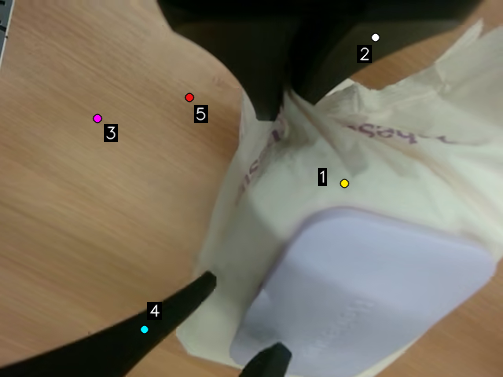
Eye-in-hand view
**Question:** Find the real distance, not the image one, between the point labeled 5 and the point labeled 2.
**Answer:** about 14.1 cm

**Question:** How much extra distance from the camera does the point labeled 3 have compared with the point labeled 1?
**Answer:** about 8.3 cm

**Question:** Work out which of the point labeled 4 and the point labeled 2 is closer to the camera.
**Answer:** the point labeled 2

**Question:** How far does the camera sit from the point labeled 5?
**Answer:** about 18.5 cm

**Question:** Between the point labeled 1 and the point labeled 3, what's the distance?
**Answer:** about 16.0 cm

